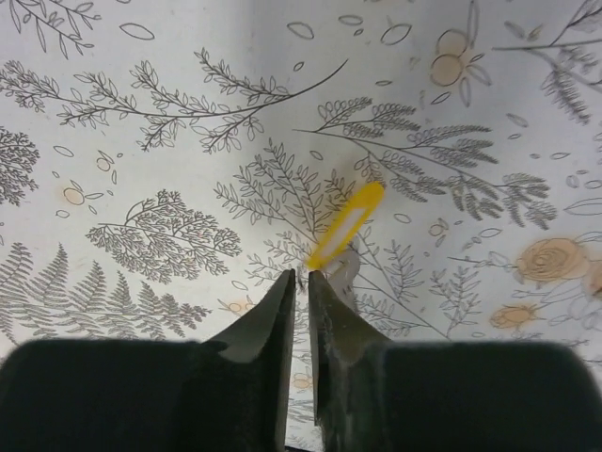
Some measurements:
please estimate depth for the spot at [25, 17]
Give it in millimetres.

124

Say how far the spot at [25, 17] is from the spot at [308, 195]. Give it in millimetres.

117

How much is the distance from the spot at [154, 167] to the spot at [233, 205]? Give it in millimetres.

36

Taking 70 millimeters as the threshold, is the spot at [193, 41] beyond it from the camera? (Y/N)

Y

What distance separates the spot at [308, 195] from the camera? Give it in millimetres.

157

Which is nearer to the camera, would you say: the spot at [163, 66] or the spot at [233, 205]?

spot at [163, 66]

